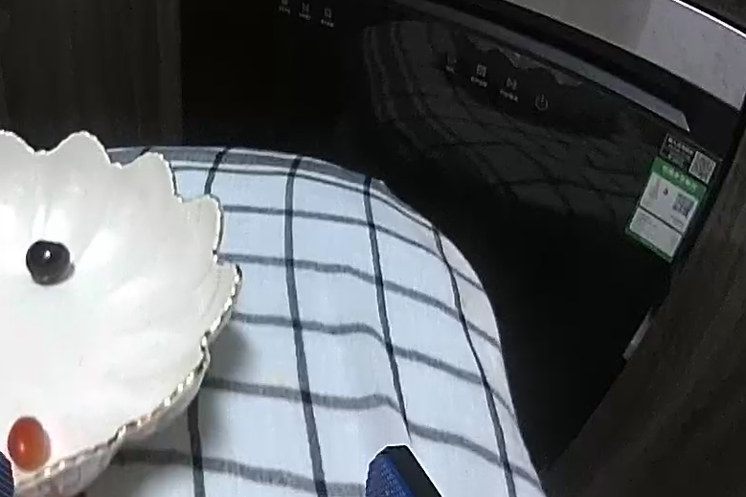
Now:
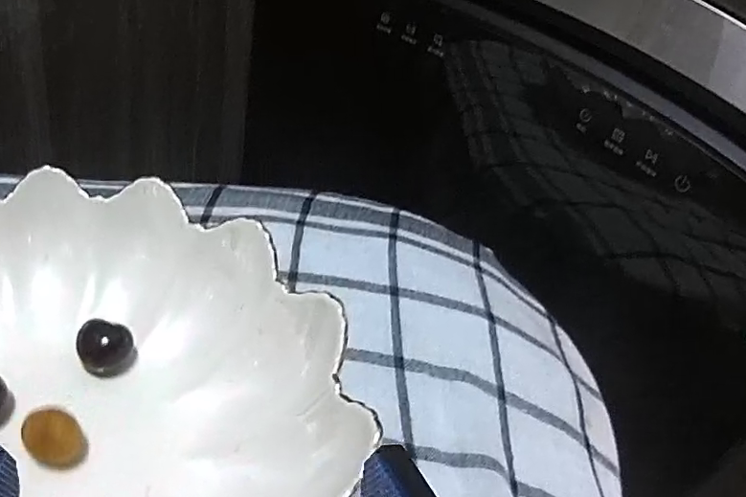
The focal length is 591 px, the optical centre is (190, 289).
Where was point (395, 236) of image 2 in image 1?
[293, 174]
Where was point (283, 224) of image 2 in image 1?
[198, 171]
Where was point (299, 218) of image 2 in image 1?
[211, 166]
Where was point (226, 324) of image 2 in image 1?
[140, 234]
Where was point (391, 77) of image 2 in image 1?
[295, 50]
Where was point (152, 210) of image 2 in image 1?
[82, 154]
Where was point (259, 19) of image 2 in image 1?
[186, 15]
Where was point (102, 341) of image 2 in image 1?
[45, 255]
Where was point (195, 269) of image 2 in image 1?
[116, 196]
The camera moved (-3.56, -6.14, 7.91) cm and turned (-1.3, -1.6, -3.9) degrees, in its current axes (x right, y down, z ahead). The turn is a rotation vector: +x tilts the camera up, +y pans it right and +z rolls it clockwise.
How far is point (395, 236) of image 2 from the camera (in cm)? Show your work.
In image 1: (293, 174)
Lens distortion: too large to triangulate
Depth ≈ 38.6 cm
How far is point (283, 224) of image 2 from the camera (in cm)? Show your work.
In image 1: (198, 171)
Lens distortion: small
Corrected for the turn = (198, 171) rotated by (1.3, 1.6, 3.9) degrees = (223, 158)
Disparity in y = 158 - 224 = -66 px
Pixels from centre = 158 - 289 = -131 px
Depth = (focal length × move down - pixels from centre × move ahead) / disparity = (591 × (-6.14) - (-131) × 7.91) / (-66) = (-3628.74 - (-1036.21)) / (-66) = -2592.53 / (-66) = 39.3 cm
